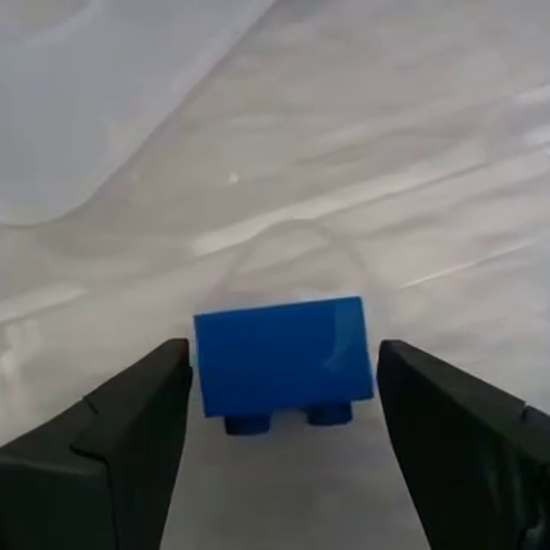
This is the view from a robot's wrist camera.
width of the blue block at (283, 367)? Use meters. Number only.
0.022

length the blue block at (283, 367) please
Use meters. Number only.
0.035

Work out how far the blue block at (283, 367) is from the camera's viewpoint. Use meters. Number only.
0.102

